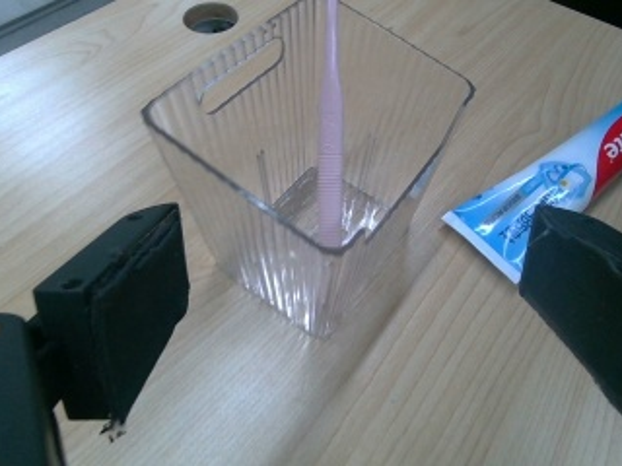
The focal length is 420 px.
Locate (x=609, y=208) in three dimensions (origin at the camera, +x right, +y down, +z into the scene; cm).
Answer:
(20.4, -1.7, 27.7)

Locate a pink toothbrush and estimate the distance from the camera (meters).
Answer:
(331,127), 0.200 meters

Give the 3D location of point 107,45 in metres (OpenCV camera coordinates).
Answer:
(-0.170, -0.157, 0.359)

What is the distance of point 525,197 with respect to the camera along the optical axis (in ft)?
0.841

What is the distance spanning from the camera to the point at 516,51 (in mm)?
368

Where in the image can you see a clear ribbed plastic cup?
(306,185)

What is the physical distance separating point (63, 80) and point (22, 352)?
1.114 ft

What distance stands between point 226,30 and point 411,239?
26.8 centimetres

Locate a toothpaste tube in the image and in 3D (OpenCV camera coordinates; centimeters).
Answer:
(580, 164), at (17.1, -4.4, 25.9)

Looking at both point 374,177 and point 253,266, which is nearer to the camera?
point 253,266

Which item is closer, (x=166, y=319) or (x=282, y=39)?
(x=166, y=319)

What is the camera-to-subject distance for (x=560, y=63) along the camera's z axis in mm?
362

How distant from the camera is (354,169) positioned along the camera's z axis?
0.270 m

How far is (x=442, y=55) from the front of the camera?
0.363 meters

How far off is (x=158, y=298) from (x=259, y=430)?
14.3cm

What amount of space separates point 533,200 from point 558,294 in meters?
0.194

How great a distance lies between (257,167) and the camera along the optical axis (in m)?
0.234

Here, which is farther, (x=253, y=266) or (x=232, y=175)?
(x=232, y=175)

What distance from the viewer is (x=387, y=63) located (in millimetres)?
200

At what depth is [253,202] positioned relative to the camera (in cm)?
14.1
